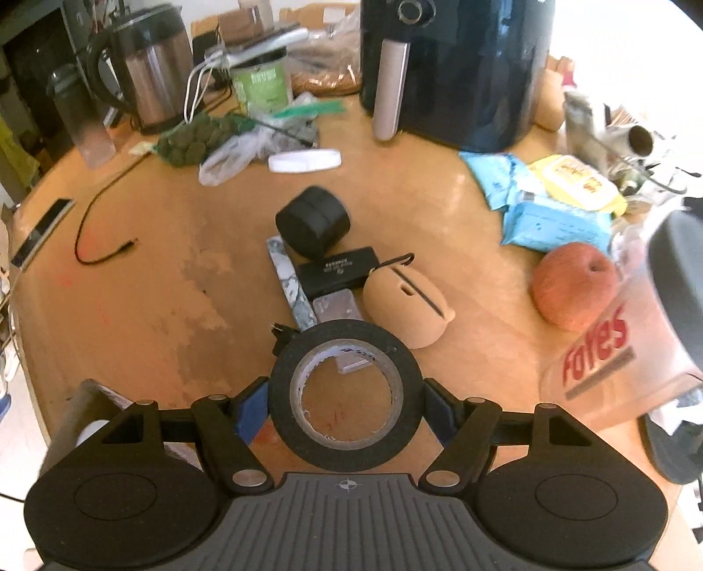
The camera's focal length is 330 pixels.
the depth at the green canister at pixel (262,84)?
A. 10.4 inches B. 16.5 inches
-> B. 16.5 inches
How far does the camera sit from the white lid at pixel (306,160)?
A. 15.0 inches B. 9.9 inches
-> A. 15.0 inches
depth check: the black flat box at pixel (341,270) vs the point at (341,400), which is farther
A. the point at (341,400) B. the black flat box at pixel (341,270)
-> B. the black flat box at pixel (341,270)
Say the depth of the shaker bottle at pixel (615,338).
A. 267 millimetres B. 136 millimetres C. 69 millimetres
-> B. 136 millimetres
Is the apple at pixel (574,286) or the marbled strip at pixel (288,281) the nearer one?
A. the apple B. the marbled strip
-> A. the apple
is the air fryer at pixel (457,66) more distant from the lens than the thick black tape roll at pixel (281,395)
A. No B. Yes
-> B. Yes
